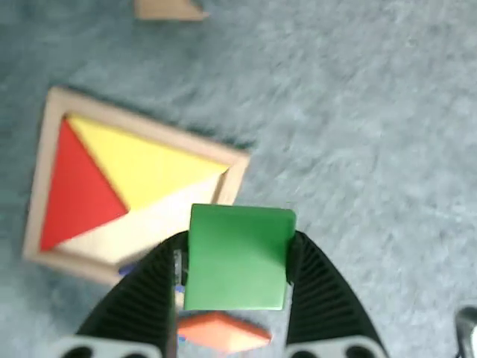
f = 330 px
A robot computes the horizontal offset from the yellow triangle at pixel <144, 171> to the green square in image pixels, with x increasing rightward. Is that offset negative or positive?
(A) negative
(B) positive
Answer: B
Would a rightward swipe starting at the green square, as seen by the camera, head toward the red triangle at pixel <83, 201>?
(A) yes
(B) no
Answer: B
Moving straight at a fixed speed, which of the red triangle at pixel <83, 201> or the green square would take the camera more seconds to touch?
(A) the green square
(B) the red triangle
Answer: B
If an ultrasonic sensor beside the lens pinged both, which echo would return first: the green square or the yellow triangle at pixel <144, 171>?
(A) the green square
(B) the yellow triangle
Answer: A
